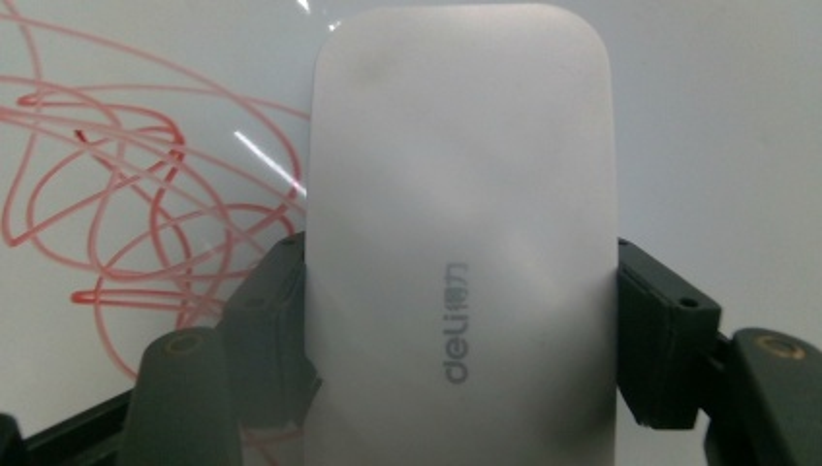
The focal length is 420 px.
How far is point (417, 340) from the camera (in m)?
0.078
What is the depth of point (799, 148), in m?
0.110
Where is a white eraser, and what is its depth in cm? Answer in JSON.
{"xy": [460, 226], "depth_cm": 7.8}
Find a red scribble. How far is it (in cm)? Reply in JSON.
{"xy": [80, 129], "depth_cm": 11.5}
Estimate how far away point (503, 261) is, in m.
0.078
